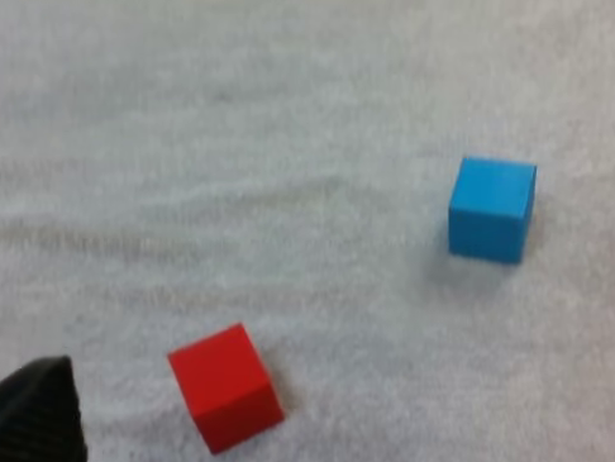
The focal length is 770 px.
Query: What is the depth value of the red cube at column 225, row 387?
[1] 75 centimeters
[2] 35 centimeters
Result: [2] 35 centimeters
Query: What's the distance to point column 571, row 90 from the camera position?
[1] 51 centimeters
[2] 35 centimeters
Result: [1] 51 centimeters
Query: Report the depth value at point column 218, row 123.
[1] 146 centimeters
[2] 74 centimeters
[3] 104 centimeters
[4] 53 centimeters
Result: [4] 53 centimeters
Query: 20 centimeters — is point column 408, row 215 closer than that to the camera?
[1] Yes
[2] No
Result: [2] No
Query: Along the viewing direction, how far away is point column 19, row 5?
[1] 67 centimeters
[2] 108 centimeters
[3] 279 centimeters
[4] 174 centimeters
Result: [1] 67 centimeters
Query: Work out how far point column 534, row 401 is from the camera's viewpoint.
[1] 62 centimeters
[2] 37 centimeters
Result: [2] 37 centimeters
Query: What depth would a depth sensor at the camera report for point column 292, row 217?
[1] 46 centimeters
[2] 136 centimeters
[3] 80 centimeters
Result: [1] 46 centimeters
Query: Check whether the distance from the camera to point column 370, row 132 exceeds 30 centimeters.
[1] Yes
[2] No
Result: [1] Yes
